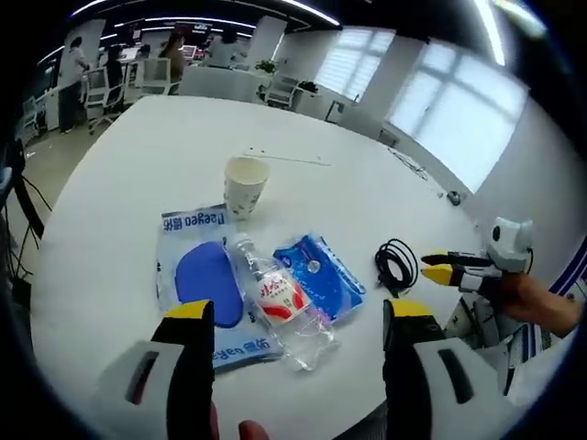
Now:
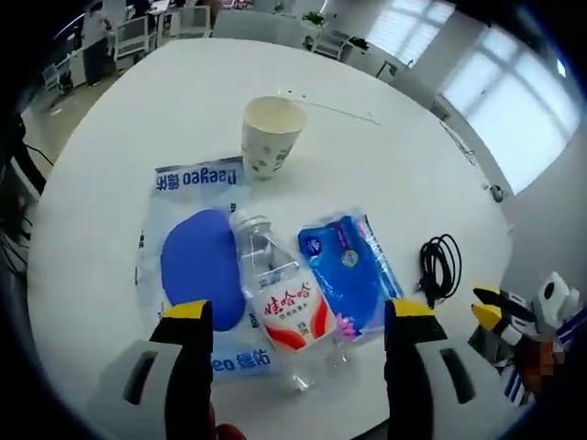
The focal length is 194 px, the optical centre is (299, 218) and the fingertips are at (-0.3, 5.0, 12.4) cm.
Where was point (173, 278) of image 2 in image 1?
[187, 291]
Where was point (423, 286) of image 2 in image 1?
[382, 281]
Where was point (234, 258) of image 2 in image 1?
[231, 273]
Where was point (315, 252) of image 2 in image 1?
[288, 266]
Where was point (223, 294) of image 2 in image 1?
[226, 299]
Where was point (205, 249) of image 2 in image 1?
[209, 269]
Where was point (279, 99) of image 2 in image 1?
[250, 158]
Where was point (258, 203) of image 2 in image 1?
[242, 233]
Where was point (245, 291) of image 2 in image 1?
[243, 295]
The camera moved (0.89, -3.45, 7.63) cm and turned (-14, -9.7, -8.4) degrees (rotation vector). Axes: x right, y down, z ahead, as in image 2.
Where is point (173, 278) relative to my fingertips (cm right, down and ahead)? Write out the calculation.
Same point in image 1: (187, 291)
Lens distortion: significant, but it mostly cancels in the depth
Corrected for the turn = (187, 291) rotated by (14, 9.7, 8.4) degrees = (226, 225)
Shift in x = 226 - 173 = 53 px
Pixels from centre = 226 - 299 = -73 px
Depth = (focal length × move right - pixels from centre × move ahead) / shift = (194 × 0.89 - (-73) × 7.63) / 53 = (172.66 - (-556.99)) / 53 = 729.65 / 53 = 13.8 cm
Right of the camera ≈ -10.9 cm
Down from the camera ≈ 5.2 cm
From the fingertips = (right, down, depth) - fingertips = (-10.9, 5.2, 13.8) - (-0.3, 5.0, 12.4) = (-10.6, 0.2, 1.4) cm
If I closed now, would that point be between the fingertips? no
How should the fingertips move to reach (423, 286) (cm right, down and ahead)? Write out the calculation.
Same point in image 1: (382, 281)
Lens distortion: too large to triangulate
Depth by eye ≈ 22.4 cm
Right of the camera ≈ 17.8 cm
Down from the camera ≈ 9.7 cm
From the fingertips = (right, down, depth) - fingertips = (17.8, 9.7, 22.4) - (-0.3, 5.0, 12.4) = (18.1, 4.7, 10.0) cm
If I closed now, would that point be between the fingertips? no
